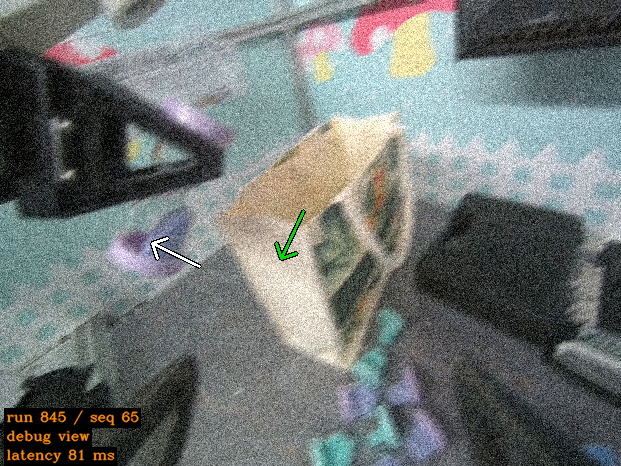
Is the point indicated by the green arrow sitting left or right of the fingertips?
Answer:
left
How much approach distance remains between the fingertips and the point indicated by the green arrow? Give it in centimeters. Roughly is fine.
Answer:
19
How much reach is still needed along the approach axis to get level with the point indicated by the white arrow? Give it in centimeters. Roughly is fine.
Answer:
8
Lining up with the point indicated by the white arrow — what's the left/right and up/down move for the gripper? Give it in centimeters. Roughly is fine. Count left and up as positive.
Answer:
11, 1
